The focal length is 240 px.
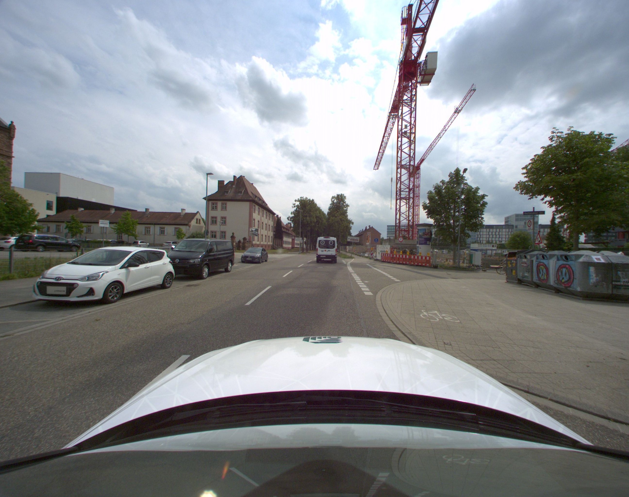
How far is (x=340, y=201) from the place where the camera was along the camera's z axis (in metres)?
67.2

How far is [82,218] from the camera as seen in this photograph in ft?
187

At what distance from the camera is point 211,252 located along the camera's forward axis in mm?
11880

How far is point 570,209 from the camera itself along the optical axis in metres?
11.5

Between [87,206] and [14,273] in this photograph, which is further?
[87,206]

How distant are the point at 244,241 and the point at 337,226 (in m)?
23.3

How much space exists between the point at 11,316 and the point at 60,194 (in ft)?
332

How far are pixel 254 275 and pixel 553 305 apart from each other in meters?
11.7

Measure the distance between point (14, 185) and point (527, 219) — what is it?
2404 cm

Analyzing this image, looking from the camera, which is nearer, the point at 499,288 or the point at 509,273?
the point at 499,288

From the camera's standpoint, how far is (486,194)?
21805 mm

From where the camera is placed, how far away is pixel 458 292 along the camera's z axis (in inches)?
333

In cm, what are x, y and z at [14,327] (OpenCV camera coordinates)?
(-562, 147, 434)

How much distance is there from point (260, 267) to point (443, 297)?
13.8 m

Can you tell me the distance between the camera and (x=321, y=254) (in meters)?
21.9

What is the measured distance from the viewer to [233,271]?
14659mm

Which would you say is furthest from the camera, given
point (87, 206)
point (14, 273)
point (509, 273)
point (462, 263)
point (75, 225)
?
point (87, 206)

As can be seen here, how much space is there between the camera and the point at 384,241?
112ft

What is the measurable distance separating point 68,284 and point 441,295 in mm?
10326

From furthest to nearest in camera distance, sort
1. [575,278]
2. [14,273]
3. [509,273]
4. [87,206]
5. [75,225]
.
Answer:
[87,206] > [75,225] > [509,273] > [14,273] > [575,278]

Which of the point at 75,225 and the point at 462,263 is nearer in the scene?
the point at 462,263

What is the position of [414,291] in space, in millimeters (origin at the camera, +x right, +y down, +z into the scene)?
(3374, 1547, 8339)

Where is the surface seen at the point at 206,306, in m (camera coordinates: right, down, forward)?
(-2.87, 1.50, 5.99)
